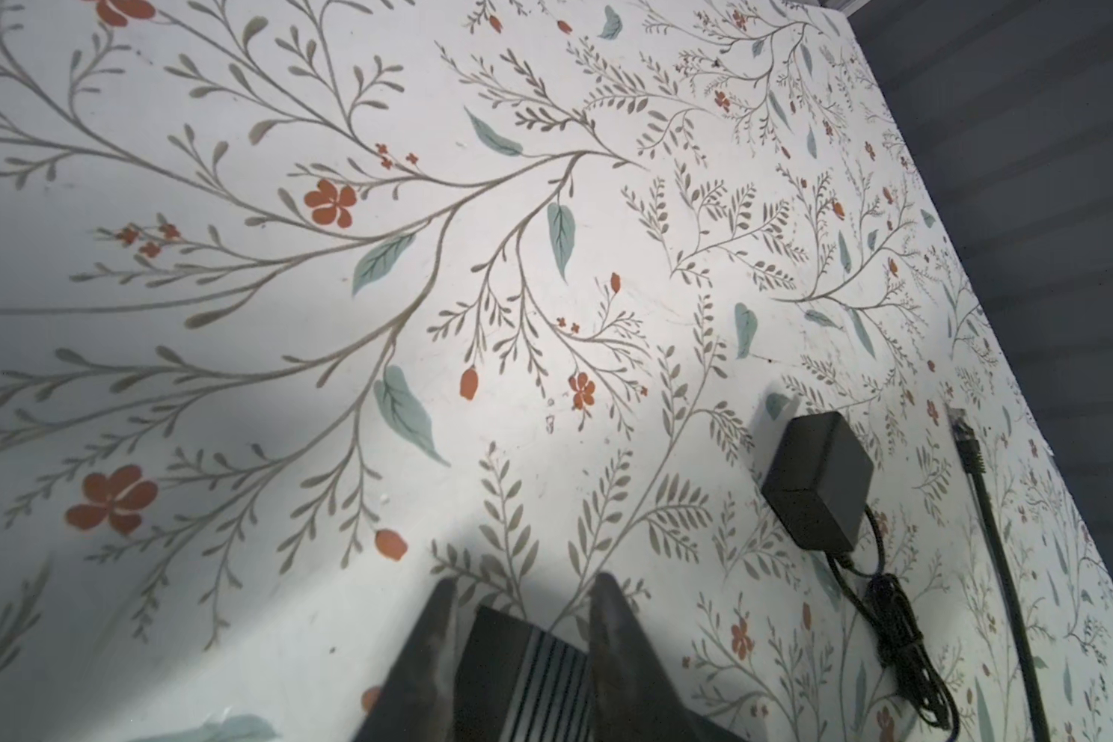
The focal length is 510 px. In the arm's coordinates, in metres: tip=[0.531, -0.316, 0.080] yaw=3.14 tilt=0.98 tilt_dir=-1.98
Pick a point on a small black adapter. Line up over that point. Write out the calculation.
Small black adapter: pixel (820, 476)
Spot straight below the gripper: (412, 587)
Offset right in the image ≈ 0.173 m
Offset up in the image ≈ 0.034 m
Image right, in the arm's axes = (cos(yaw), sin(yaw)) = (cos(3.14), sin(3.14)) = (-1.000, 0.002)
Image up, in the arm's axes = (-sin(yaw), cos(yaw)) = (-0.002, -1.000)
Move = offset right * image right + offset up * image up = 0.173 * (-1.000, 0.002) + 0.034 * (-0.002, -1.000) = (-0.173, -0.034) m
Goal = tip + move = (0.531, -0.316) + (-0.173, -0.034) = (0.358, -0.350) m
Length of the move = sqrt((-0.173)^2 + (-0.034)^2) = 0.176 m
Lined up before moving (within 0.02 m)? 0.176 >= 0.02, so no
